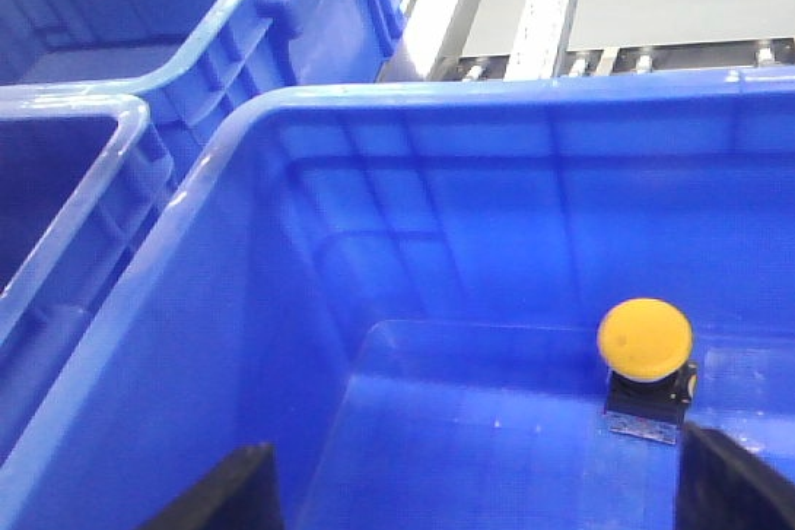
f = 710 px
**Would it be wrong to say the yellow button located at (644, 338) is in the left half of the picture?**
Yes.

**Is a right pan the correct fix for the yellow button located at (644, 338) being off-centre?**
Yes.

